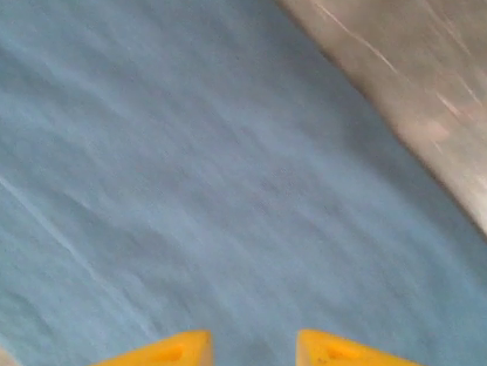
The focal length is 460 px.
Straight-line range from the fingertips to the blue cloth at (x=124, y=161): 97 mm.
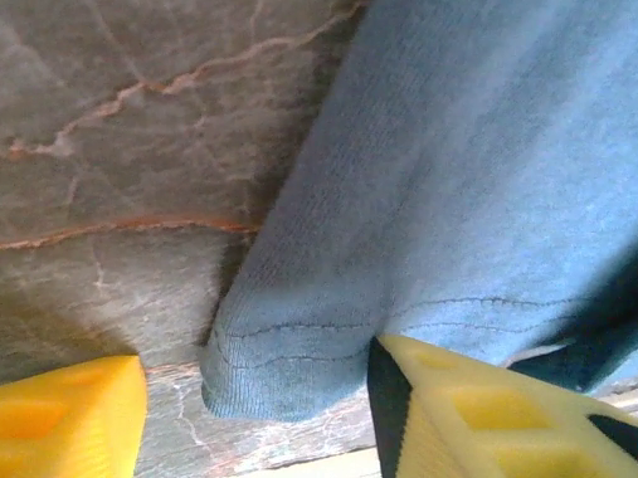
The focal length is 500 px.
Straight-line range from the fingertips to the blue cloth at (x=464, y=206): 47 mm.
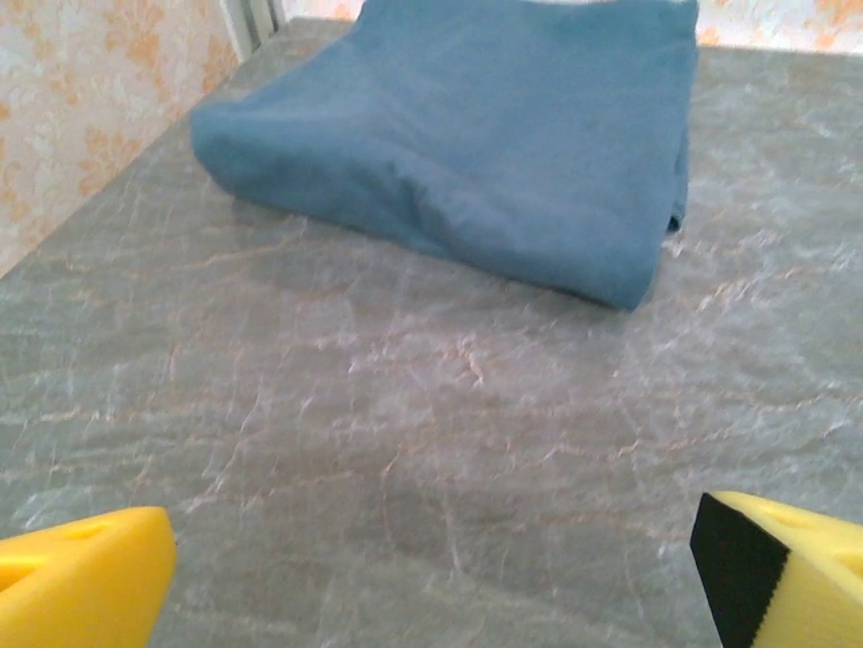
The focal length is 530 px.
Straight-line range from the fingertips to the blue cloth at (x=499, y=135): 200 mm.
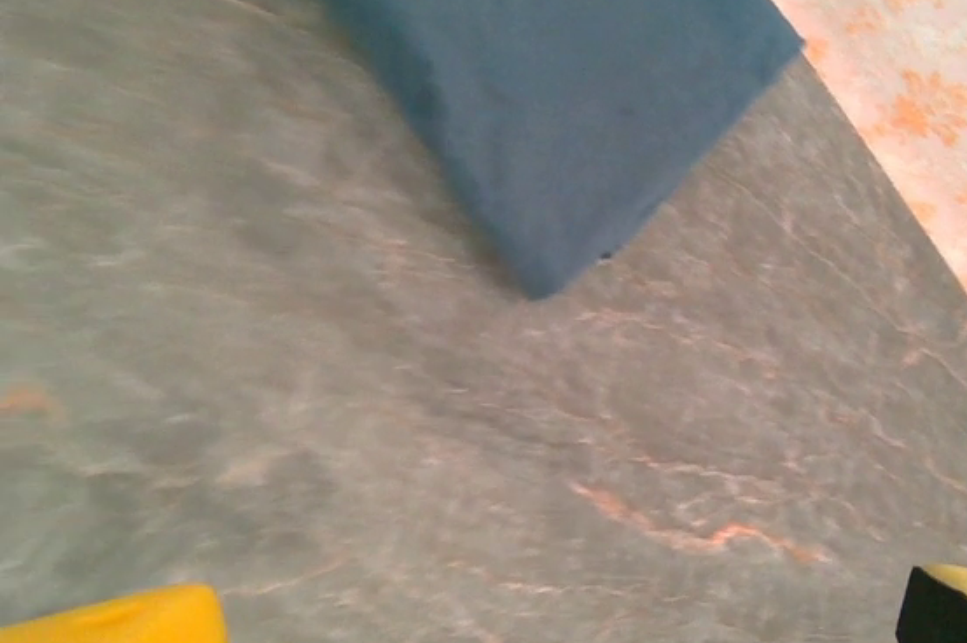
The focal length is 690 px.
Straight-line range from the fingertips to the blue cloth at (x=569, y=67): 277 mm.
